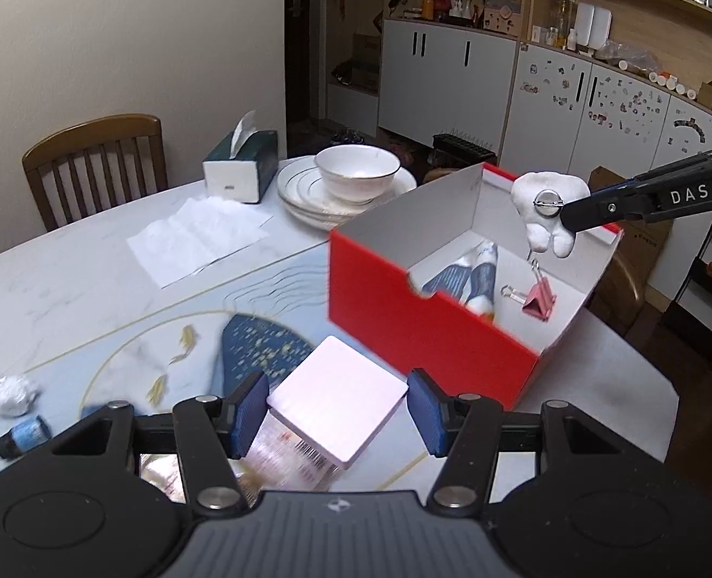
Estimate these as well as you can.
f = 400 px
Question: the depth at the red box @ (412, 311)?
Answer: Depth: 326 mm.

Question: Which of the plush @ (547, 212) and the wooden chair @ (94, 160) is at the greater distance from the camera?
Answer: The wooden chair is further away.

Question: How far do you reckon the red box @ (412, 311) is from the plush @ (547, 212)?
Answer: I get 138 mm.

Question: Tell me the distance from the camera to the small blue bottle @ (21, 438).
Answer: I'd say 247 mm.

